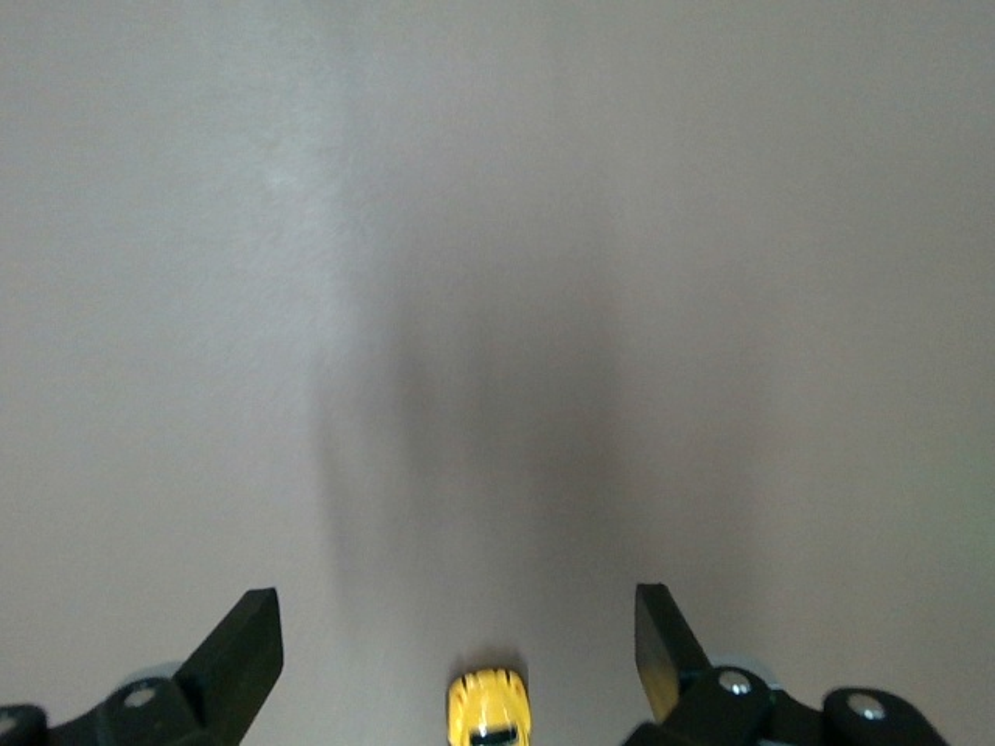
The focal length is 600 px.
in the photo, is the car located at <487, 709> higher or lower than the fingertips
lower
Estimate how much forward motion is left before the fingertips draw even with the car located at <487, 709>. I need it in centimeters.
roughly 13.8 centimeters
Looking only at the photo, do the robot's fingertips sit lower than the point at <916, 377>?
yes
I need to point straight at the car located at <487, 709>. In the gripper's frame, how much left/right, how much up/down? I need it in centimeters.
0.5 centimeters to the right / 13.4 centimeters down
